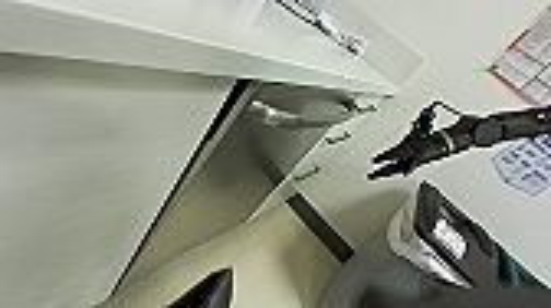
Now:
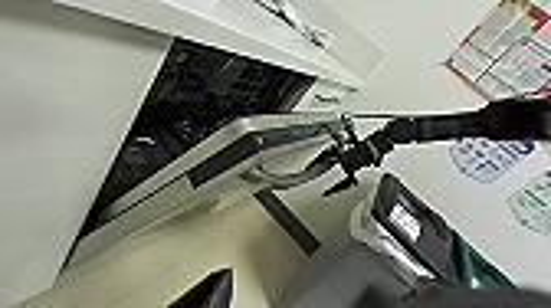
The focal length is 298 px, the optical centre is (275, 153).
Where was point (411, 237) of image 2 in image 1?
[456, 254]
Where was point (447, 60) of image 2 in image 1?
[491, 66]
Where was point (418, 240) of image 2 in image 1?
[463, 257]
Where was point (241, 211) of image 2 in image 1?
[274, 217]
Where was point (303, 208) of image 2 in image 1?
[335, 215]
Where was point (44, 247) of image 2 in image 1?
[106, 264]
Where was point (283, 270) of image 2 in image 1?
[317, 277]
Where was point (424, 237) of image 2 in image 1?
[470, 254]
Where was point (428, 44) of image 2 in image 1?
[470, 49]
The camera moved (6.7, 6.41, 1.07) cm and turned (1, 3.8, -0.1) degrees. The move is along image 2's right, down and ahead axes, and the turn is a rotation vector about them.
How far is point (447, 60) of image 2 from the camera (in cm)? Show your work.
Same point in image 1: (491, 66)
Lens distortion: small
Without the rotation = (491, 66) rotated by (-1, -3.8, 0.1) degrees = (461, 76)
Shift in y = 76 − 60 = 16 px
Pixels from centre = 76 − 153 = -77 px
Depth = (focal length × move down − pixels from centre × move ahead) ÷ shift = (298 × 6.41 − (-77) × 1.07) ÷ 16 = (1910.18 − (-82.39)) ÷ 16 = 1992.57 ÷ 16 = 124.5 cm
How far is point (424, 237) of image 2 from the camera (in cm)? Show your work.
Same point in image 1: (470, 254)
Lens distortion: small
Without the rotation = (470, 254) rotated by (-1, -3.8, 0.1) degrees = (444, 256)
Shift in x = 444 − 424 = 20 px
Pixels from centre = 444 − 275 = 169 px
Depth = (focal length × move right − pixels from centre × move ahead) ÷ shift = (298 × 6.7 − 169 × 1.07) ÷ 20 = (1996.6 − 180.83) ÷ 20 = 1815.77 ÷ 20 = 90.8 cm
